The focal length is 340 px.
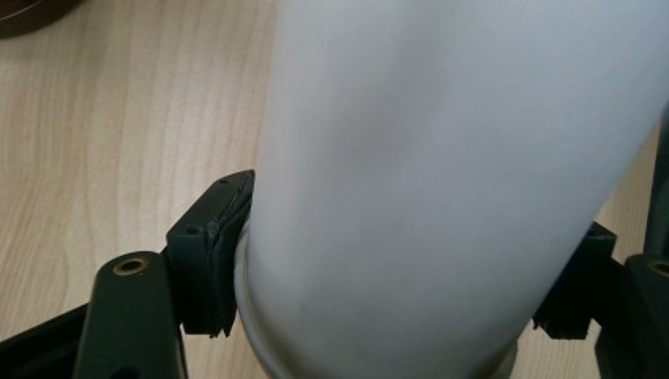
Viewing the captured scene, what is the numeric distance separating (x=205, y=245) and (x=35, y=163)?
4.57 inches

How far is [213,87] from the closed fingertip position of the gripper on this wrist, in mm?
81

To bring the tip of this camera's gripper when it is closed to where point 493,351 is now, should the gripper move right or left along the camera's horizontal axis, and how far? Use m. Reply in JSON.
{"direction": "right", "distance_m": 0.018}

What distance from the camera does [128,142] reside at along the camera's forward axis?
0.14 meters

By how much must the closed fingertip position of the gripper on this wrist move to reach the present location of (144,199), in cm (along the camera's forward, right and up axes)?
(2.6, -8.7, -0.2)

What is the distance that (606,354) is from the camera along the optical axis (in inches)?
2.41

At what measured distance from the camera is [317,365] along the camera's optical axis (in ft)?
0.21

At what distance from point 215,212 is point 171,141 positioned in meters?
0.08

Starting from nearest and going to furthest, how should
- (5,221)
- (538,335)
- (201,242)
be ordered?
(201,242)
(5,221)
(538,335)

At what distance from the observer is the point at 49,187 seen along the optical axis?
0.13 metres

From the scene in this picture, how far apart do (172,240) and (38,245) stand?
10.9 centimetres

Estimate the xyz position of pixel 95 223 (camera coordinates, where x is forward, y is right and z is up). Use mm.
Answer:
(135, -95, -13)

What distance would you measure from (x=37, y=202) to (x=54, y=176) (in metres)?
0.01

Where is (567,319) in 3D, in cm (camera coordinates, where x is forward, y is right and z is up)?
(6.9, 4.7, -2.6)

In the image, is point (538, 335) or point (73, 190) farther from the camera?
point (538, 335)

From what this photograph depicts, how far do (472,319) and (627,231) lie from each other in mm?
163

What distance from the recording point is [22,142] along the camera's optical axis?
13.3cm

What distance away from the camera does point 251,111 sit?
0.14 meters

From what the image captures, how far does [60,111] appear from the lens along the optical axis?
13.5cm

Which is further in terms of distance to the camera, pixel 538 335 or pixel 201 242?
pixel 538 335

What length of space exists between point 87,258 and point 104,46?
3.36 inches

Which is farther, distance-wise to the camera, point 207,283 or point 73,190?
point 73,190

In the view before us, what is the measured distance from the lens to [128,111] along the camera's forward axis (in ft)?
0.45

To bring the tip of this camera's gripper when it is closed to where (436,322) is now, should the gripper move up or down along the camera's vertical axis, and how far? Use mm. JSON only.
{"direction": "down", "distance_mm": 19}

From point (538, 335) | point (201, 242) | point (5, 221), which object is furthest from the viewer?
point (538, 335)

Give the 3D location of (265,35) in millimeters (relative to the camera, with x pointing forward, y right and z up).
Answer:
(146, -29, 66)

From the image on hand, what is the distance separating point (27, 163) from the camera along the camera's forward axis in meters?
0.13
